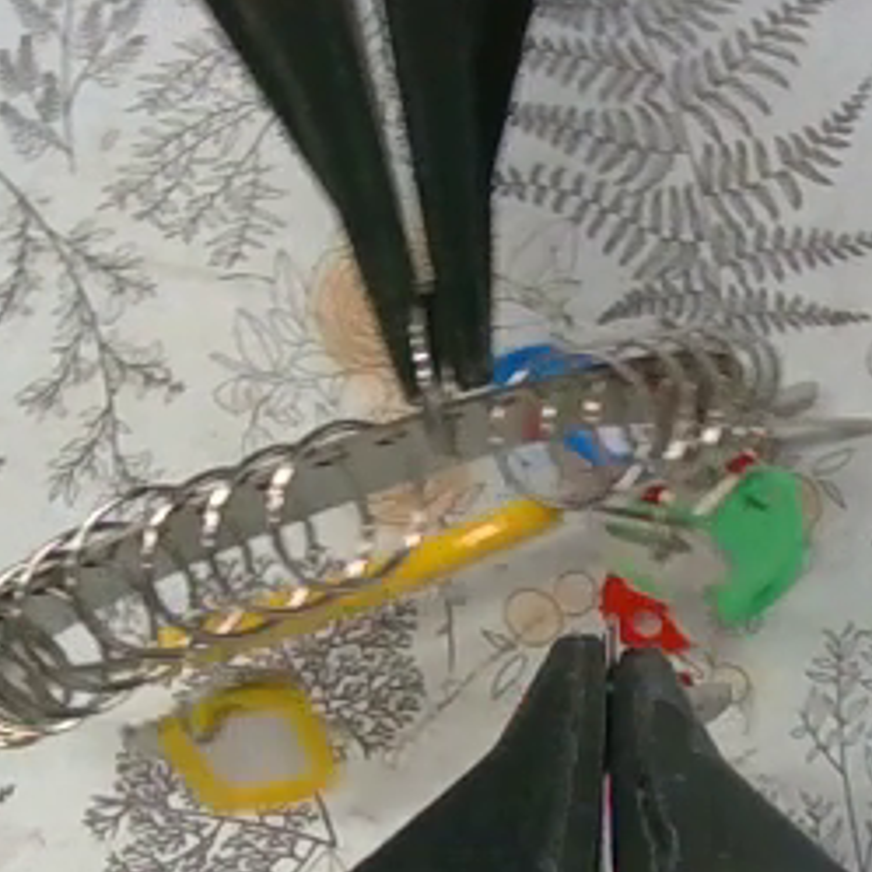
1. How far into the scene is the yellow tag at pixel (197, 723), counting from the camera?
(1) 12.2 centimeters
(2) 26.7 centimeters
(2) 26.7 centimeters
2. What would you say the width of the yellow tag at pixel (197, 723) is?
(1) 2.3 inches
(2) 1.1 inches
(2) 1.1 inches
